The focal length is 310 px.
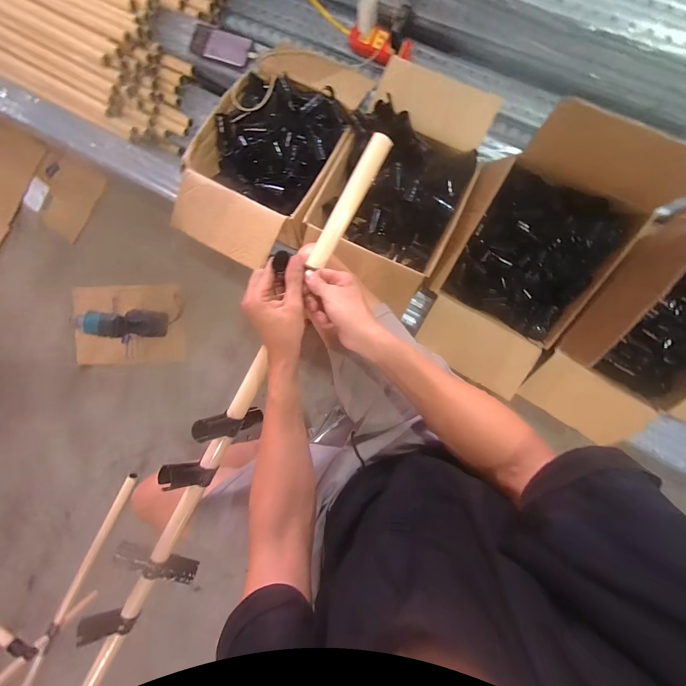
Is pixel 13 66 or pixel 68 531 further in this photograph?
pixel 68 531

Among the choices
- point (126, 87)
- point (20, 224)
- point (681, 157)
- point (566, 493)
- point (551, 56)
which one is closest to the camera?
point (566, 493)

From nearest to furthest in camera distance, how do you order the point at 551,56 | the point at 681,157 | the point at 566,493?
the point at 566,493 → the point at 681,157 → the point at 551,56

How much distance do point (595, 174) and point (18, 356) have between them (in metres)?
1.760

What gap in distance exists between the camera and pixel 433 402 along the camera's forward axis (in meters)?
0.366

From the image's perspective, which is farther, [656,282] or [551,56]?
[551,56]

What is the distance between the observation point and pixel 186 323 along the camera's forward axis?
102.0 cm

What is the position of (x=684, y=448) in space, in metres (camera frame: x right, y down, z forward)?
(0.769, 0.238, 0.706)

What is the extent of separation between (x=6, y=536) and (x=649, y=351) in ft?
6.817

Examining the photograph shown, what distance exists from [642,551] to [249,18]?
53.38 inches

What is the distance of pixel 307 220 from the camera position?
2.197ft

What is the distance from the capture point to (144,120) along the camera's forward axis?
0.863 metres

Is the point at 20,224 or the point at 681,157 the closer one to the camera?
the point at 681,157

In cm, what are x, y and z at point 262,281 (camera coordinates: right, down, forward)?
(-10.5, -8.0, 40.9)

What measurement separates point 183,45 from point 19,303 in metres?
1.035

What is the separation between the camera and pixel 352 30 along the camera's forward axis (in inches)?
31.67

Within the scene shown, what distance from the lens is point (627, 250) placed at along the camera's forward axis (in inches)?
23.60

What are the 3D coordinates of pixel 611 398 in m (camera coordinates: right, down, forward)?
(0.718, 0.150, 0.840)

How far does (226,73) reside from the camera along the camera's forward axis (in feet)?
2.820

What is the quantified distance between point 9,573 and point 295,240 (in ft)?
5.303

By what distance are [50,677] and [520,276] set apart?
2062 mm

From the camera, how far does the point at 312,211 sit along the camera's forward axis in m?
0.670

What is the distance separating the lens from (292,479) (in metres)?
0.391
